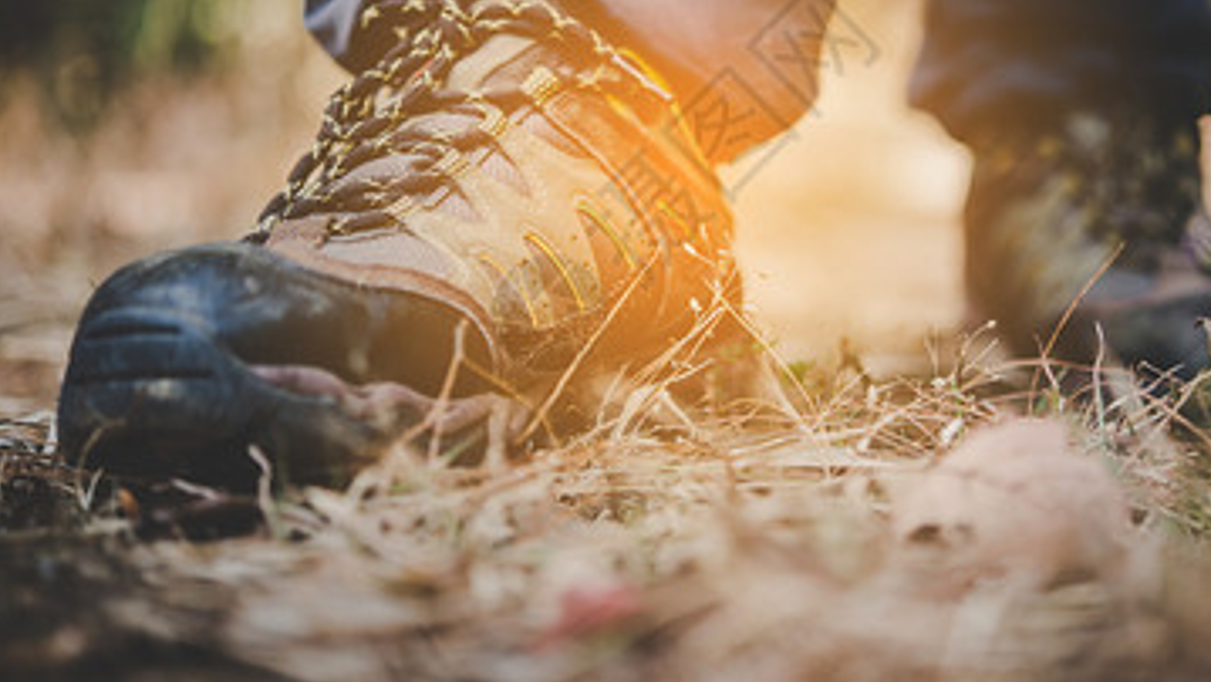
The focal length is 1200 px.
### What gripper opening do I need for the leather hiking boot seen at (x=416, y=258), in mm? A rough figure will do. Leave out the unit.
120

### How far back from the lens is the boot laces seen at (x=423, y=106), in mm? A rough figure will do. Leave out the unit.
425

